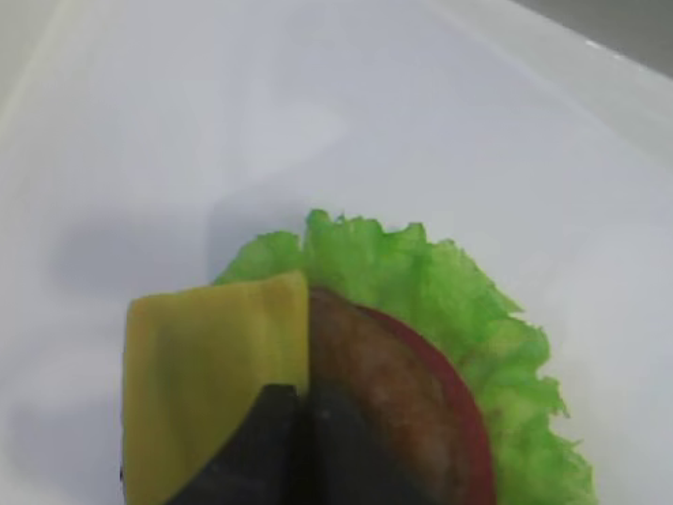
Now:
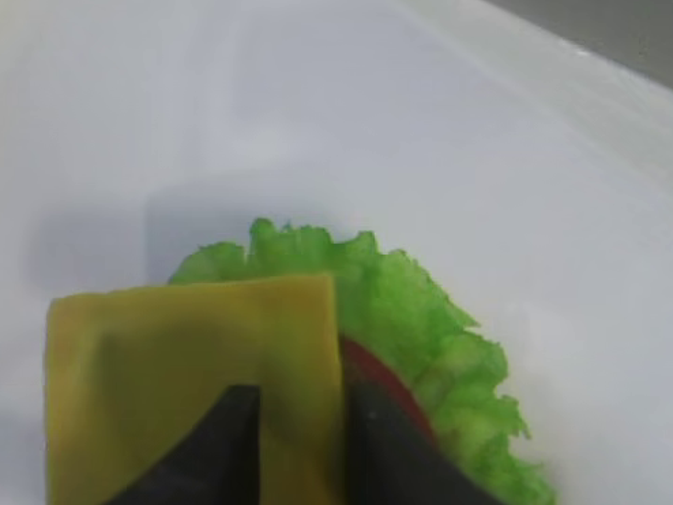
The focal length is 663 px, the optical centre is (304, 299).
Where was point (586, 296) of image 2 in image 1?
[625, 284]
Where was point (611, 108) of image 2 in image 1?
[651, 106]
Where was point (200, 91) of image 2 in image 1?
[257, 90]
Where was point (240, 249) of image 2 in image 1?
[295, 238]
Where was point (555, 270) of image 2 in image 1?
[595, 260]
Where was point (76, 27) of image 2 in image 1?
[140, 29]
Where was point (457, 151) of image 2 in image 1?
[502, 147]
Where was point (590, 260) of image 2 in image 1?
[629, 251]
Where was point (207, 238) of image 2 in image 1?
[262, 228]
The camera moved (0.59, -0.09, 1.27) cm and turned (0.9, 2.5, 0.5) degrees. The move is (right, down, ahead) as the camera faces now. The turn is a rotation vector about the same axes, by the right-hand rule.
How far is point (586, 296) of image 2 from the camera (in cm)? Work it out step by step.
In image 1: (625, 284)
Lens distortion: small
Corrected for the turn = (625, 284) rotated by (-0.9, -2.5, -0.5) degrees = (590, 292)
Parallax in x = 590 - 586 = 4 px, too small to triangulate
Estimated depth ≈ 16.0 cm
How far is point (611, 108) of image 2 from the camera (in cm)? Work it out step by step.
In image 1: (651, 106)
Lens distortion: small
Corrected for the turn = (651, 106) rotated by (-0.9, -2.5, -0.5) degrees = (612, 118)
Parallax in y = 118 - 108 = 10 px
Pixels from centre = 118 - 299 = -181 px
Depth = (focal length * move down - pixels from centre * move ahead) / parallax = (663 * (-0.09) - (-181) * 1.27) / 10 = (-59.67 - (-229.87)) / 10 = 170.2 / 10 = 17.0 cm
